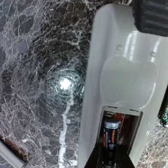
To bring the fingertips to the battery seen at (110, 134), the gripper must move 0.00 m to the right, 0.02 m up and 0.00 m forward.
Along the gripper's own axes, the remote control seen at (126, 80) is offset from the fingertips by 0.01 m to the right, 0.05 m up and 0.00 m forward.
